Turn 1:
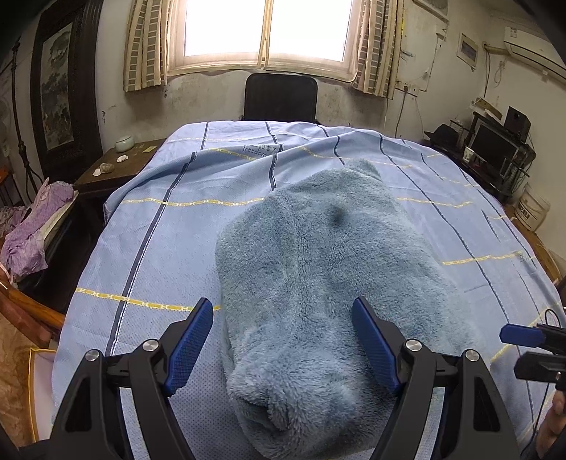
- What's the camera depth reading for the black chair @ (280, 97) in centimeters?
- about 115.3 centimeters
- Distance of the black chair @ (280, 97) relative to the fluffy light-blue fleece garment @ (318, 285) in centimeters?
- about 131.2 centimeters
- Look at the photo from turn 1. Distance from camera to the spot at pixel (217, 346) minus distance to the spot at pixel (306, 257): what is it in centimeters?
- about 2.1 centimeters
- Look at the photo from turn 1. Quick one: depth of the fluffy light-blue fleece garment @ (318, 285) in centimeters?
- about 12.5 centimeters
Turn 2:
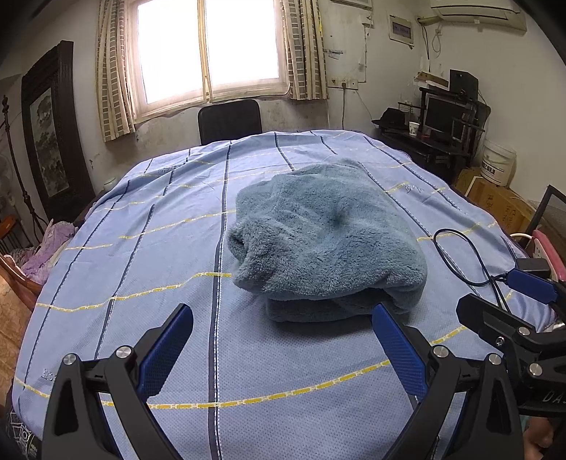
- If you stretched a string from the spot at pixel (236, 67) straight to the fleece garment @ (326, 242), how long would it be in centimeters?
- about 160.2 centimeters
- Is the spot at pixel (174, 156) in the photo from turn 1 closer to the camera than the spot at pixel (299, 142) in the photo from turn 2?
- yes
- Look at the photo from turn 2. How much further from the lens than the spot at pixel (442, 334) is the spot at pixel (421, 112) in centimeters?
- about 126.0 centimeters
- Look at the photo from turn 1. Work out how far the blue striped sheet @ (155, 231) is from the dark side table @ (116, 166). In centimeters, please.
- about 108.7 centimeters
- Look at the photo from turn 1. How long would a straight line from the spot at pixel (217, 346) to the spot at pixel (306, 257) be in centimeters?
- about 10.5 centimeters
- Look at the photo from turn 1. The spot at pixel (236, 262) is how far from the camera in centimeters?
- about 14.4 centimeters
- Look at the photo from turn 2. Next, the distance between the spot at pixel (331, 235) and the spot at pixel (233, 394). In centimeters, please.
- about 16.8 centimeters
